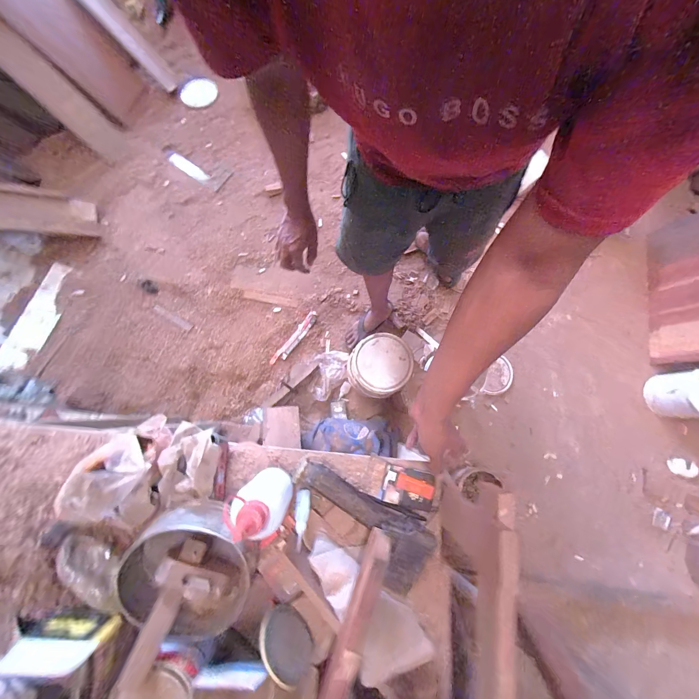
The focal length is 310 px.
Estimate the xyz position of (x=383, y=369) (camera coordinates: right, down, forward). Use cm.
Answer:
(10.2, 5.9, 93.0)

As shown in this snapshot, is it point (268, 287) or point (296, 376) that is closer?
point (296, 376)

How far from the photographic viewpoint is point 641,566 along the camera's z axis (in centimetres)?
129.2

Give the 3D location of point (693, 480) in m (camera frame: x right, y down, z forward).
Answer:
(1.456, 0.553, 1.330)

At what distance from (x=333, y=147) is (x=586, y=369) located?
64.84 inches

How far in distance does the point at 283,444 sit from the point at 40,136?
7.060 feet

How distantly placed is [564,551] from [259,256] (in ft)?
6.115

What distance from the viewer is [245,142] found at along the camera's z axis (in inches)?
65.73

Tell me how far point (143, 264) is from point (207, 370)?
0.649 meters

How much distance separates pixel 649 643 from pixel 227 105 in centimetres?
316.3

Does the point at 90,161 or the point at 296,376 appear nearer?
the point at 296,376

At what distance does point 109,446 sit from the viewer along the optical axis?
1.580 feet

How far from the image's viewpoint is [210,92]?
177.2cm

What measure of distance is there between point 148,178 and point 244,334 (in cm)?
104.2

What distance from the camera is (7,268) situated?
1438 mm

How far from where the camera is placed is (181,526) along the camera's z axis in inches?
17.48

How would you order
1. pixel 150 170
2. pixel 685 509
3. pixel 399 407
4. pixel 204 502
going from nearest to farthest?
pixel 204 502, pixel 399 407, pixel 685 509, pixel 150 170

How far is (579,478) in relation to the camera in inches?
53.53

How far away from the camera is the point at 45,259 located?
155.1cm

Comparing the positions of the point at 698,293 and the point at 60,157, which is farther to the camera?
the point at 60,157

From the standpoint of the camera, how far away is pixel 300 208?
0.667 metres

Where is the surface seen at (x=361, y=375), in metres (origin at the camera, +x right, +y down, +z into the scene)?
(0.035, 0.076, 0.924)

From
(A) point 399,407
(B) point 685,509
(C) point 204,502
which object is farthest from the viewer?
(B) point 685,509
